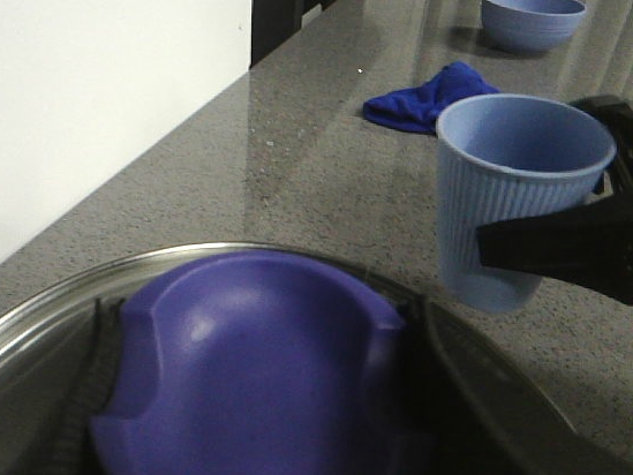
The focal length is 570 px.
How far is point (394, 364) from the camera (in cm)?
10.5
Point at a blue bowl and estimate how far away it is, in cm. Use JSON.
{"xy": [533, 19], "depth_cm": 79.8}
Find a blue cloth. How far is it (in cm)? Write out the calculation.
Location: (432, 98)
Endpoints: (381, 125), (484, 80)
Size in the image = √((484 - 381)² + (125 - 80)²) = 112 px
Physical size ≈ 12.8 cm
Distance = focal length × physical size / size in the image = 570 × 12.8 / 112 = 65.1 cm
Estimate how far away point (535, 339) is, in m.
0.380
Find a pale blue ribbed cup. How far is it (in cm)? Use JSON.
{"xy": [512, 173], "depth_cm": 27.5}
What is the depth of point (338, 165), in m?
0.558
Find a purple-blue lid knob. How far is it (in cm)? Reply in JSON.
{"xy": [251, 354], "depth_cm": 11.2}
